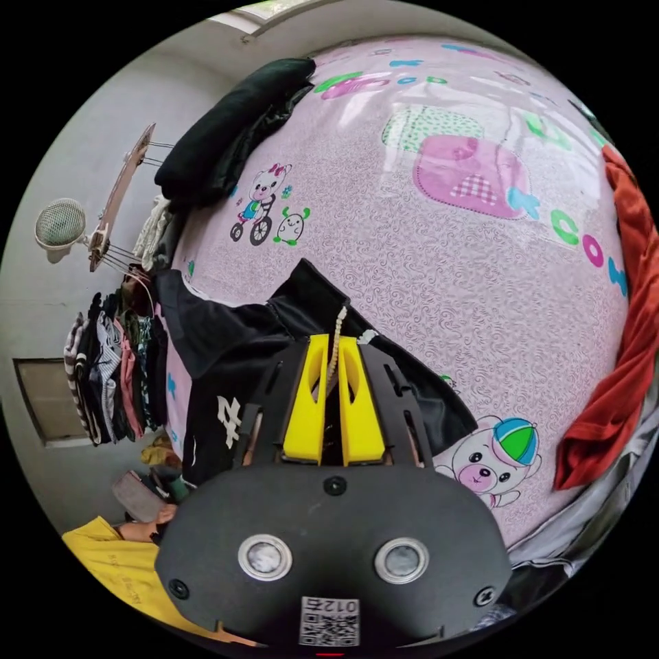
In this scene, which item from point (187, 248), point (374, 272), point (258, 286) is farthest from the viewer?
point (187, 248)

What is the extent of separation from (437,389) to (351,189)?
243 mm

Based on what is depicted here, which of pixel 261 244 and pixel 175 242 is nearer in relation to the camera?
pixel 261 244

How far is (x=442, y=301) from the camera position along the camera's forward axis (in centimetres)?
15.7

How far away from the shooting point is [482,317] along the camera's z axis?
0.457 ft

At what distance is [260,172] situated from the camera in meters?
0.302

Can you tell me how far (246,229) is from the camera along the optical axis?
0.303m

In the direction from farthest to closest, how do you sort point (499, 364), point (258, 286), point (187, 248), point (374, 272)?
point (187, 248)
point (258, 286)
point (374, 272)
point (499, 364)

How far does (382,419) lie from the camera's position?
69 mm

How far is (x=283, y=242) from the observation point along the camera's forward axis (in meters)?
0.254

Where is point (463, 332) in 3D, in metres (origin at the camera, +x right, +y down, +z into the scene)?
(0.116, -0.002, 0.148)

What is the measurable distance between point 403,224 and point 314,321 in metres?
0.139

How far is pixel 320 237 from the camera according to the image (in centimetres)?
22.2

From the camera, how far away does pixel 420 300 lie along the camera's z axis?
0.167m

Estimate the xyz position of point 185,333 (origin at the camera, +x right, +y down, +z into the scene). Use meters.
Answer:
(-0.295, -0.002, 0.326)

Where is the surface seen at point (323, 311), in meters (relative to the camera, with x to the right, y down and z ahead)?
(-0.008, -0.023, 0.194)

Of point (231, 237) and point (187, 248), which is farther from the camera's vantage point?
point (187, 248)

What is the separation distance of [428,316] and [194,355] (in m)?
0.387

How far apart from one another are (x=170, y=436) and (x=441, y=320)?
0.968 metres

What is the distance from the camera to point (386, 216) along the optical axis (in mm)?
181

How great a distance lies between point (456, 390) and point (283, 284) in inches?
8.23

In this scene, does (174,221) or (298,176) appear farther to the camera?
(174,221)

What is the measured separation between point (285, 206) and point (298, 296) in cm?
16.8
